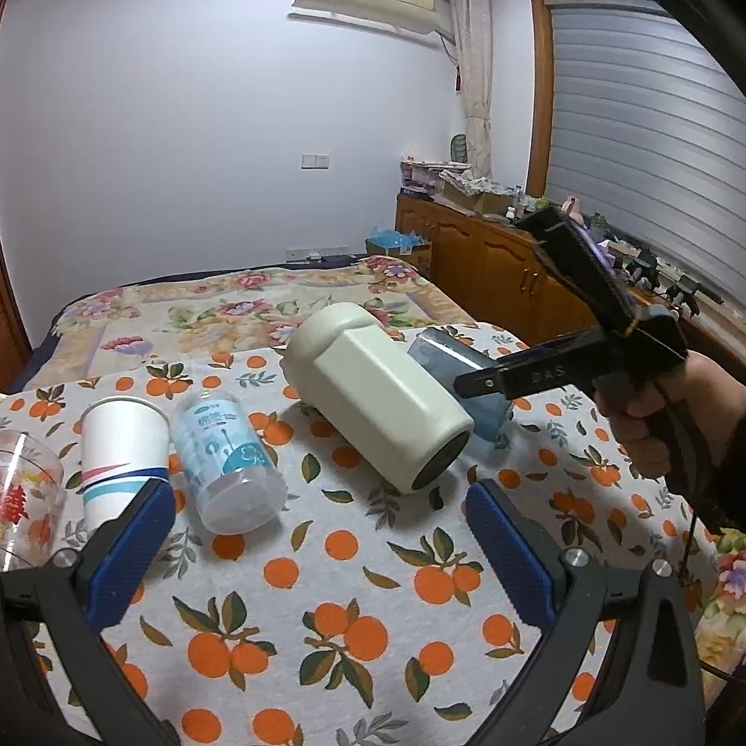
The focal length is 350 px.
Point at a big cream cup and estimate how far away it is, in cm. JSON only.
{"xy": [377, 401], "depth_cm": 22.0}
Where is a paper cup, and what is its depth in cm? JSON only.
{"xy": [122, 453], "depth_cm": 17.8}
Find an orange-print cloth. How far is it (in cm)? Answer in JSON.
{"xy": [326, 574], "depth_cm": 18.7}
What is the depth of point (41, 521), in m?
0.16
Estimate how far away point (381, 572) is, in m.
0.19
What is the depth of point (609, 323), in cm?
14.9
